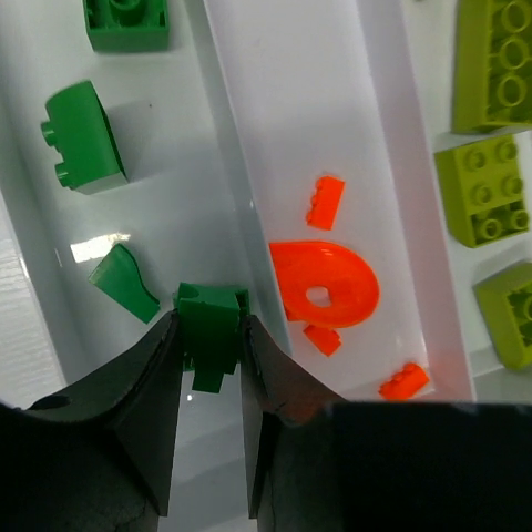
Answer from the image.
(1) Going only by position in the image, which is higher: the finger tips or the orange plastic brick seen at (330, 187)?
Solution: the orange plastic brick seen at (330, 187)
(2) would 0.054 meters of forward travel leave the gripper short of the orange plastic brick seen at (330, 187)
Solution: yep
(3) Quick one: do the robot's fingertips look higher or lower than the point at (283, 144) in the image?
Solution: lower
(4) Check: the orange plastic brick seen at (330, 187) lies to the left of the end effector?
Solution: nope
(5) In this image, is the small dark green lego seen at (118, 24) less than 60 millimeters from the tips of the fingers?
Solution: nope
